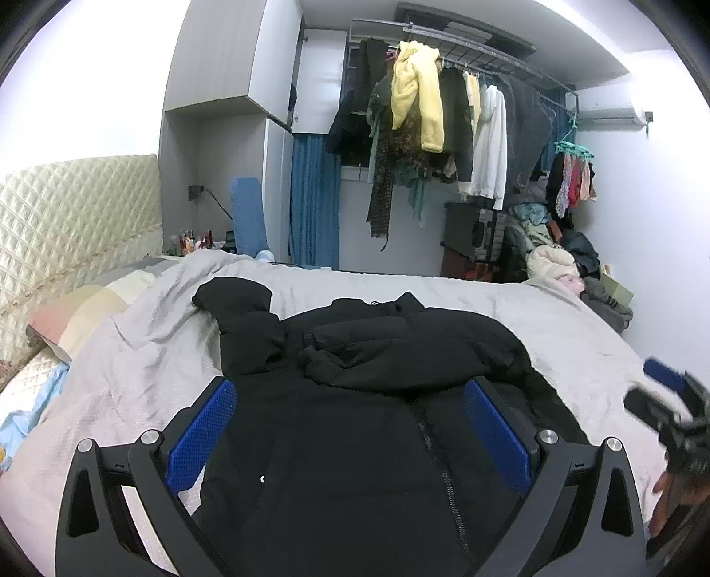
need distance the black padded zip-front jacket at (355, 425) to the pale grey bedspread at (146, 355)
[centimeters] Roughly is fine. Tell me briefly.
About 43 centimetres apart.
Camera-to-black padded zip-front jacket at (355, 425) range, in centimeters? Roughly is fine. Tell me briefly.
34 centimetres from the camera.
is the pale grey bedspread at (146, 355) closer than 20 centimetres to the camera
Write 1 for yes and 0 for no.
0
